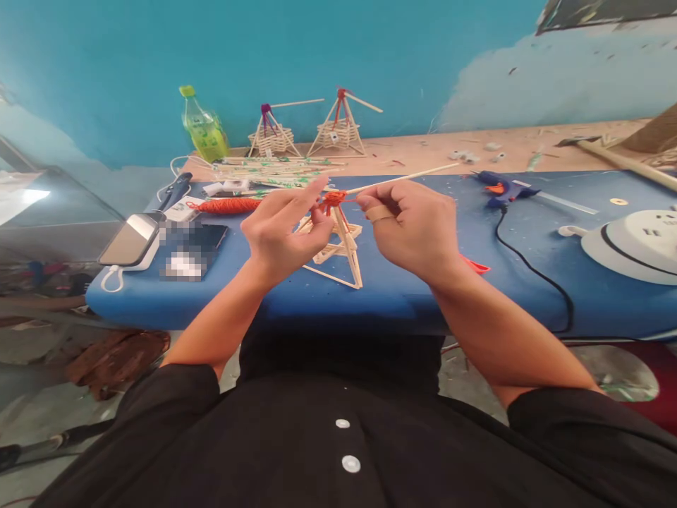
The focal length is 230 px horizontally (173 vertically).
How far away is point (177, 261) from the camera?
0.373 meters

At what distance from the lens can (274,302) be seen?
34.5 centimetres

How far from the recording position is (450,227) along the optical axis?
235 millimetres

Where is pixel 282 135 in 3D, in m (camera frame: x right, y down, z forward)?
(-0.138, -0.387, 0.541)

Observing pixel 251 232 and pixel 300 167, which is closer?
pixel 251 232

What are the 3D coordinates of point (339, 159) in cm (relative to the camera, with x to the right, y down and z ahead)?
(-0.3, -31.8, 59.5)

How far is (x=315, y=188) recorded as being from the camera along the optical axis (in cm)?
21.8

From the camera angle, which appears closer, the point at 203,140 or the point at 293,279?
the point at 293,279

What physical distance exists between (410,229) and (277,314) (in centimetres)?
25.6

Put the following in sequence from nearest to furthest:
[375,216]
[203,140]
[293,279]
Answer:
[375,216] < [293,279] < [203,140]

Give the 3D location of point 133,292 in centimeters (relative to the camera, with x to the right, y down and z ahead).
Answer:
(-35.2, 9.0, 32.3)

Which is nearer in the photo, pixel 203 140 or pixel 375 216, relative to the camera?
pixel 375 216

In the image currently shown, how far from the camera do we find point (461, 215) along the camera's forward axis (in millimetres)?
478

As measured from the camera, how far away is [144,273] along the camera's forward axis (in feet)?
1.158

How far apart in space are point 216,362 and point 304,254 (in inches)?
9.65

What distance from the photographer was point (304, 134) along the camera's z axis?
0.670 metres

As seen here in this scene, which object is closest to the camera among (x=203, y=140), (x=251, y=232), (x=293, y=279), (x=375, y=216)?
(x=251, y=232)

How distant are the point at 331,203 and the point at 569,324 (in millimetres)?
410

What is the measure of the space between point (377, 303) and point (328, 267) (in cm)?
10.3

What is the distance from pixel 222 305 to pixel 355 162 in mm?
545

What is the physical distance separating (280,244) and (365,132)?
0.653 m

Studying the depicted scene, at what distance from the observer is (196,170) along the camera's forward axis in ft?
1.775

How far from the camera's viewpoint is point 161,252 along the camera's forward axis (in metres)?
0.367
